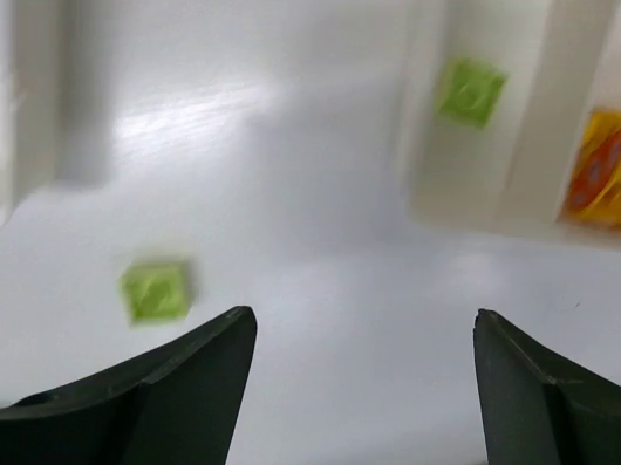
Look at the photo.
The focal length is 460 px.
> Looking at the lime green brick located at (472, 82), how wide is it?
32 mm.
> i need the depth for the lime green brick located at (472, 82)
251 mm.
